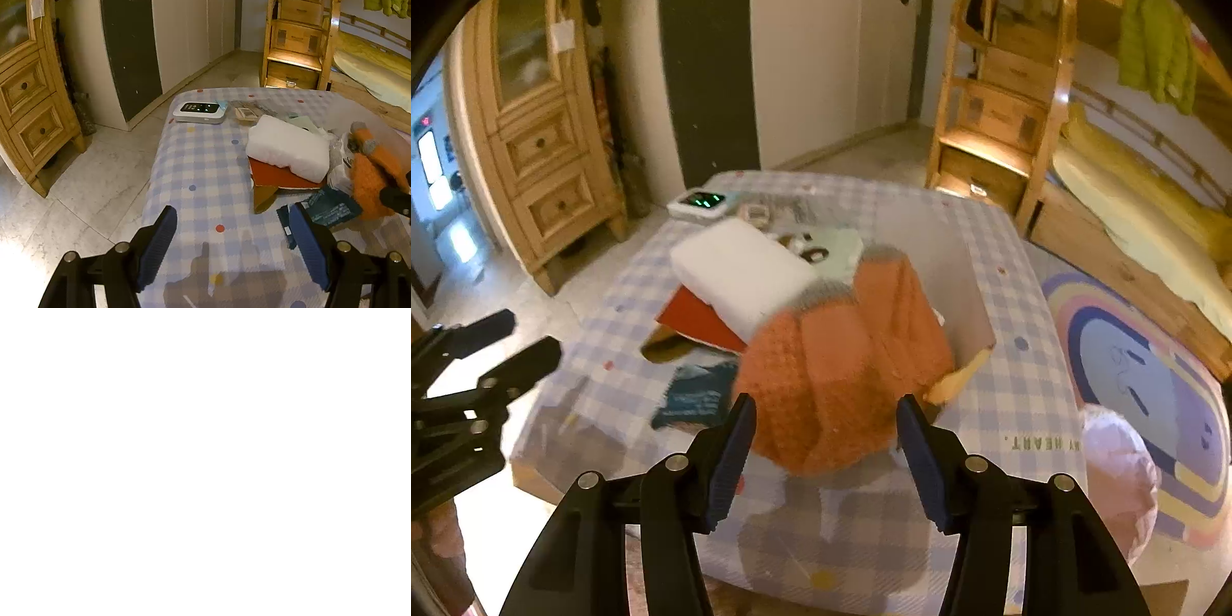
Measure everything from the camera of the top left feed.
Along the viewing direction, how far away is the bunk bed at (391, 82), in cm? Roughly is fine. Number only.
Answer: 99
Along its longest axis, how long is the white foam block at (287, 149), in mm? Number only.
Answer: 105
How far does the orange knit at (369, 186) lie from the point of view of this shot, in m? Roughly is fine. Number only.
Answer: 0.16
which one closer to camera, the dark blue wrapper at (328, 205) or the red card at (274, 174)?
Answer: dark blue wrapper
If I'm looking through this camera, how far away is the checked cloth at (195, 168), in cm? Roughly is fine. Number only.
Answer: 26
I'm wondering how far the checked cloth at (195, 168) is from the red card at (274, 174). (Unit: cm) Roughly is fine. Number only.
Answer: 11
